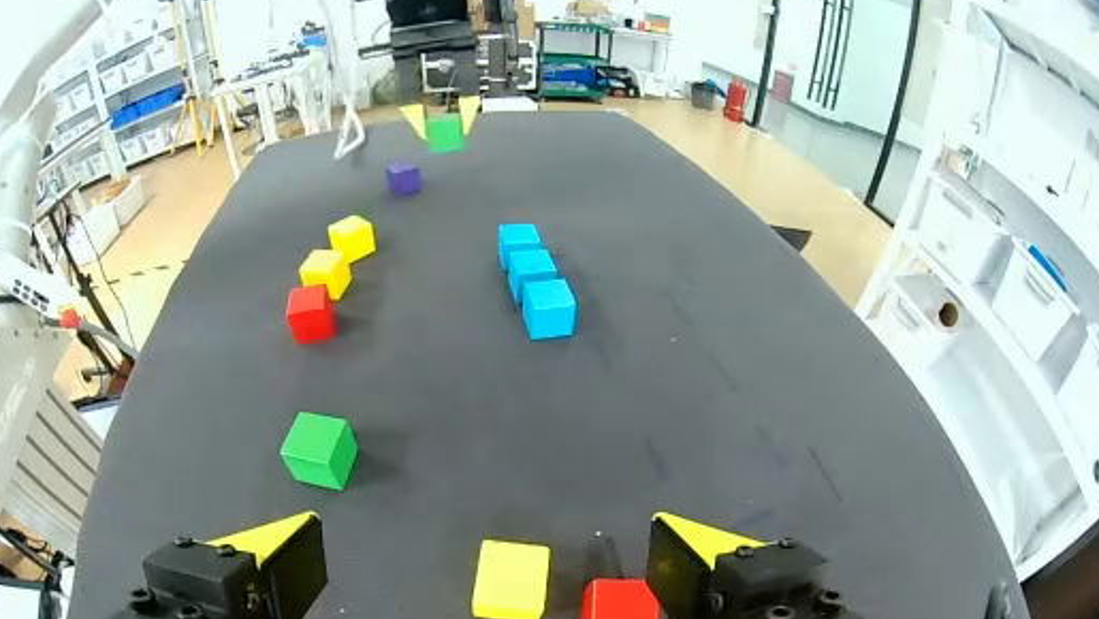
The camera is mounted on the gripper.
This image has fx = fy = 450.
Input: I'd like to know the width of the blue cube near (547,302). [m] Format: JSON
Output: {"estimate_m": 0.036}
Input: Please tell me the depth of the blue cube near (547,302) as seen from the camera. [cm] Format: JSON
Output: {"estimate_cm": 30.3}
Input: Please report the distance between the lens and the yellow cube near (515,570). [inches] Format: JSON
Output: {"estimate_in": 7.0}
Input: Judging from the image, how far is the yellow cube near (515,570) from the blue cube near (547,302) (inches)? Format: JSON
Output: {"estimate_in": 7.2}
